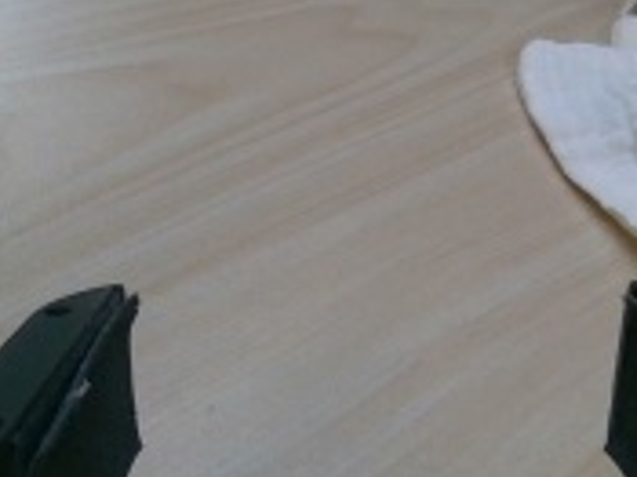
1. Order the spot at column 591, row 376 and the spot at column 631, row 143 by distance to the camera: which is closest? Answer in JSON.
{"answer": "spot at column 591, row 376"}
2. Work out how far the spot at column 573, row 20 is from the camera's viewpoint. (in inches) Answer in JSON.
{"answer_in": 12.0}
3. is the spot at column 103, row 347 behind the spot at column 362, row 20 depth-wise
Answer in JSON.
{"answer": false}
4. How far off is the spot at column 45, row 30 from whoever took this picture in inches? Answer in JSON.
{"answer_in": 8.7}
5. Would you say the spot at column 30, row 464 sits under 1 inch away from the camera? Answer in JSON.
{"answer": false}
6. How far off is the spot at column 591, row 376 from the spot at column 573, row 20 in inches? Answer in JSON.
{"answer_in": 6.6}
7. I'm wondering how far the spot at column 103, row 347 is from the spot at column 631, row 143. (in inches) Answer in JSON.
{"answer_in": 8.1}
